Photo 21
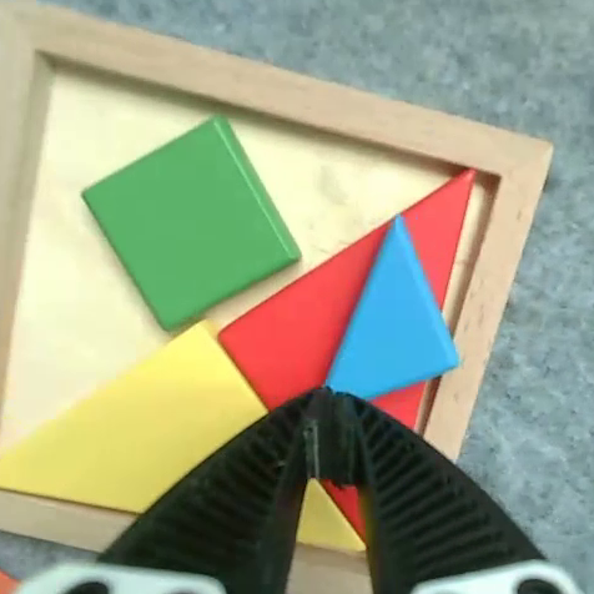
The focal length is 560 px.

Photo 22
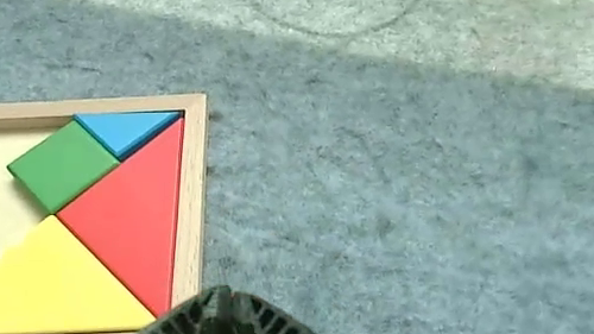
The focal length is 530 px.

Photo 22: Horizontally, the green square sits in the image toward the left.
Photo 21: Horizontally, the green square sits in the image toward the left.
